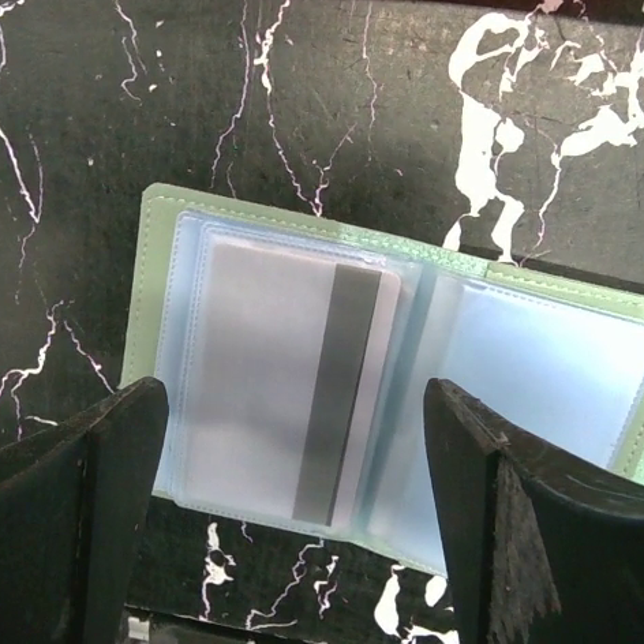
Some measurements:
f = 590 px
**Question:** Are my finger tips less than 0.6 inches off from the card holder seen at 302,319? Answer yes or no.
**Answer:** No.

